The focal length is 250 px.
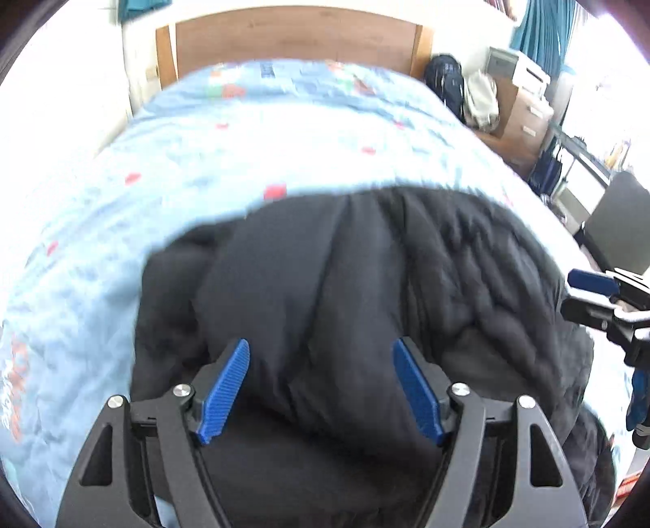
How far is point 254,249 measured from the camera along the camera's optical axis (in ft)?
0.621

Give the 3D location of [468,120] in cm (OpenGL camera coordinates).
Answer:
(91.1, 94.4, -112.5)

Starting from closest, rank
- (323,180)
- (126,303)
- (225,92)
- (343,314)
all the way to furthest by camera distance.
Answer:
1. (343,314)
2. (126,303)
3. (323,180)
4. (225,92)

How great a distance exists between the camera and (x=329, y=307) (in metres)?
0.168

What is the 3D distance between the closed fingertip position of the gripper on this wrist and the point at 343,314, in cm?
3.6

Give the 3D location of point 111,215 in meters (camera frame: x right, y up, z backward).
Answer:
(-0.400, 0.112, -0.341)

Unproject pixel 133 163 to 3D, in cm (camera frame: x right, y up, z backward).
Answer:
(-49.3, 29.1, -47.0)

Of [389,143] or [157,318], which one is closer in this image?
[157,318]

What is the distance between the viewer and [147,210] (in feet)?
1.139

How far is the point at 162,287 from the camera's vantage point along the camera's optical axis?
18.4 centimetres

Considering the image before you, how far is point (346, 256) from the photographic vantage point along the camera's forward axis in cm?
19.1

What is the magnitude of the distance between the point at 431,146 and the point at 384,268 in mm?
588

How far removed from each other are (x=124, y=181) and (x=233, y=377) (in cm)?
58.9

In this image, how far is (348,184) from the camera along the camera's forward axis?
424 mm

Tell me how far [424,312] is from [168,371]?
0.202 metres

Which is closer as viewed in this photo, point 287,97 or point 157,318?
point 157,318

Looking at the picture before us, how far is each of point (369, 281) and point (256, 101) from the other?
905mm

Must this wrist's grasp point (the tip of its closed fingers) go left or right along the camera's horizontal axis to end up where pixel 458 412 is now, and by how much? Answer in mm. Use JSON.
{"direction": "right", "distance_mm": 42}

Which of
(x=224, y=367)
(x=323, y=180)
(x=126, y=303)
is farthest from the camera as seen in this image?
(x=323, y=180)

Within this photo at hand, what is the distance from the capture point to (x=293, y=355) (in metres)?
0.155

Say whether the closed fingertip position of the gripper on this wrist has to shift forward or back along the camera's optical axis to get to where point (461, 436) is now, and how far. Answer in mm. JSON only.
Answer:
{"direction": "back", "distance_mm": 83}

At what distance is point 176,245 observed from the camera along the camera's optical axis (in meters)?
0.221

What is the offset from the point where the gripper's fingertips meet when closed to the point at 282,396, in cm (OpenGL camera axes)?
(-2.4, -4.1, -0.9)

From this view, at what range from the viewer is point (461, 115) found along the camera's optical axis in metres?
1.126

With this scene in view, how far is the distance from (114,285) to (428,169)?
62.7cm

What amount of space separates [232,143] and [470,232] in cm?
53.0

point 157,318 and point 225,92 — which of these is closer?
point 157,318
